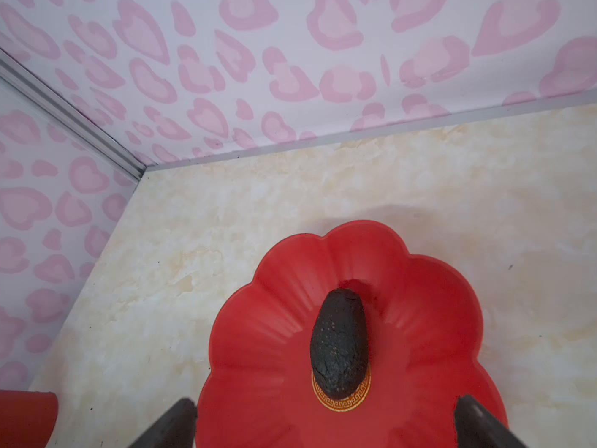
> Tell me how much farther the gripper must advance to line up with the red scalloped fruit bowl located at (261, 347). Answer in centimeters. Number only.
16
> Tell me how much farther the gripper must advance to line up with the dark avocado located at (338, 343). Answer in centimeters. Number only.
11
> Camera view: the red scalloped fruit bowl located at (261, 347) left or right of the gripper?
left
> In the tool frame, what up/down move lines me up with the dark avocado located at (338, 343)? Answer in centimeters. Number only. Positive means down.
8
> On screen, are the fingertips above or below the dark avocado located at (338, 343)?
Below.
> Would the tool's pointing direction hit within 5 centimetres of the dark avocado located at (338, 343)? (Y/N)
N.
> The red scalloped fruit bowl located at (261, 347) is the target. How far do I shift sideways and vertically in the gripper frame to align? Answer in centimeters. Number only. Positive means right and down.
[-6, 13]
